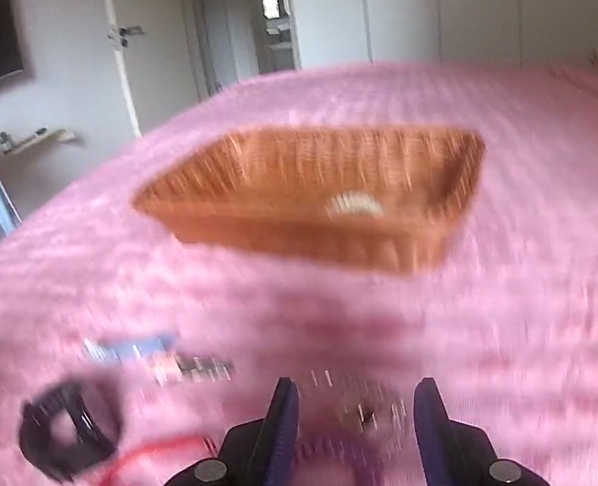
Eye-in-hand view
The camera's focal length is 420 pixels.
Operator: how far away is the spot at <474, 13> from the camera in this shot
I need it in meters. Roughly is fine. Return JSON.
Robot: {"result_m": 1.72}
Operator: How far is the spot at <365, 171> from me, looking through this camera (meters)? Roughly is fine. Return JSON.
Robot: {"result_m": 0.42}
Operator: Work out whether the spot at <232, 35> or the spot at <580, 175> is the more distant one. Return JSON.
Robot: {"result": "spot at <232, 35>"}
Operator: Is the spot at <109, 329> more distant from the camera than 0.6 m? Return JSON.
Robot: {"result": false}
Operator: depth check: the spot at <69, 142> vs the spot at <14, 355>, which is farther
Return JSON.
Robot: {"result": "spot at <69, 142>"}
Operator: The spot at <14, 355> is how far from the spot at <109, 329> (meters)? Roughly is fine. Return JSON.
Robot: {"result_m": 0.10}
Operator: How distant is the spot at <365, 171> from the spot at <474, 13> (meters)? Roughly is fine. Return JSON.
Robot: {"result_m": 1.86}
